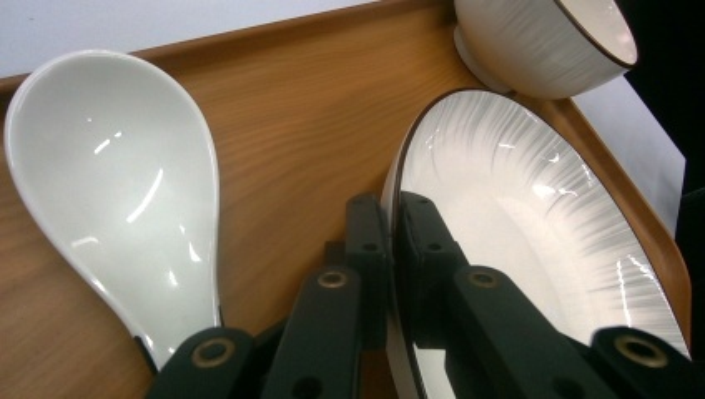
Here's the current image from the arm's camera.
Operator: How far does the white ceramic spoon extend at its longest in mm?
Robot: 68
Operator: How far from the camera would you say the wooden tray is in mm?
Robot: 142
Operator: Depth to the white ceramic spoon, please. Use mm.
Robot: 90
Operator: Between the white plate at (514, 206) and the white bowl at (539, 42), what's the distance in mm?
Robot: 82
